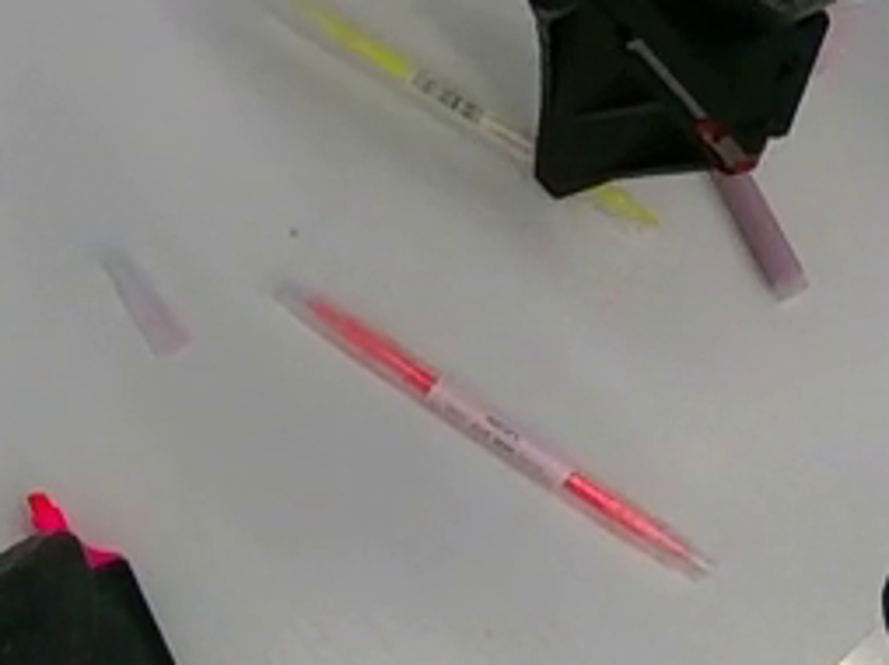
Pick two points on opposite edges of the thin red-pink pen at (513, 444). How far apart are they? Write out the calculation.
Actual span ≈ 15.3 cm
Edges: (285, 288), (701, 573)
Apparent span = √((701 − 285)² + (573 − 288)²) = 504 px
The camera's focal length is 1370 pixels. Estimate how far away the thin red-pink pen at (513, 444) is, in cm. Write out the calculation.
Distance = focal length × actual span / apparent span = 1370 × 15.3 / 504 = 41.6 cm
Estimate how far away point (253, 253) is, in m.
0.41
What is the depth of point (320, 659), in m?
0.38
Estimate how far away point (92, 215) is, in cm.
40.5
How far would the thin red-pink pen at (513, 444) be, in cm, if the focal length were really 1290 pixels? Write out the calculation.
Distance = focal length × actual span / apparent span = 1290 × 15.3 / 504 = 39.2 cm
